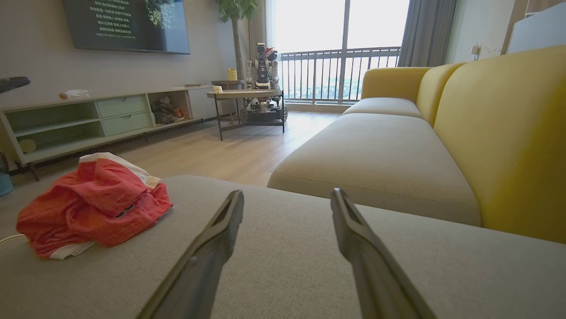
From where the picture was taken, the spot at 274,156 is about 1.74 m away.
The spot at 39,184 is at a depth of 1.34 m.
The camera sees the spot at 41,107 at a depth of 1.34 m.
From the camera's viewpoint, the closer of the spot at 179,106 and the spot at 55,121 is the spot at 55,121.
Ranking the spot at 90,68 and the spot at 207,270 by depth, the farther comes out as the spot at 90,68.
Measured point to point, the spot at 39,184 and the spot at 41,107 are 0.50 m apart.
